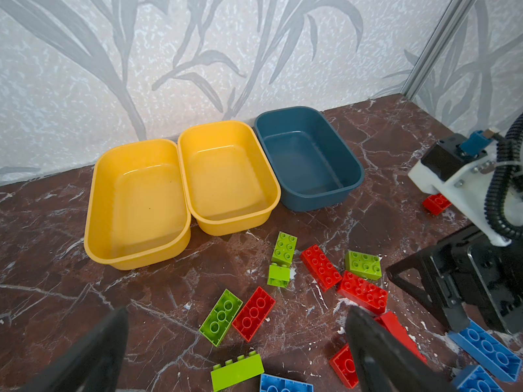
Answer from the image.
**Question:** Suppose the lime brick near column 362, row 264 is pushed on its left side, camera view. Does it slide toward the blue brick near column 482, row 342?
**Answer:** yes

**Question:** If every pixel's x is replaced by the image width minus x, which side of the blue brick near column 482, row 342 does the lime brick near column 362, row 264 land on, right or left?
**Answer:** right

